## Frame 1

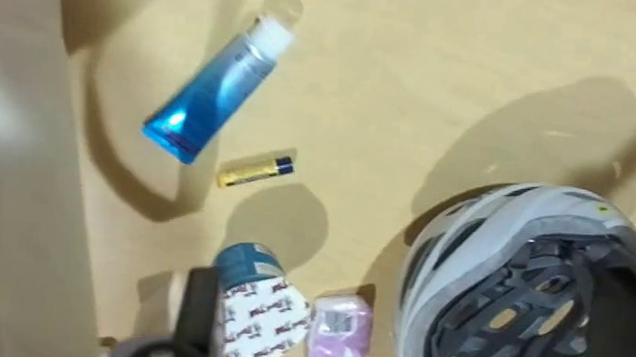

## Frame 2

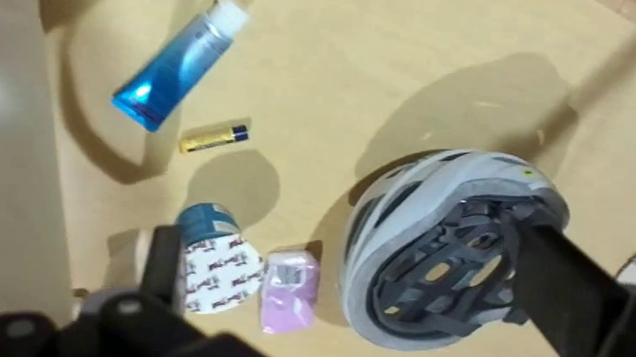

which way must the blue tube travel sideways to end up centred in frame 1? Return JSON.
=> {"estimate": "right"}
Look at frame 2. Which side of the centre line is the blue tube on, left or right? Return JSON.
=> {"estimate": "left"}
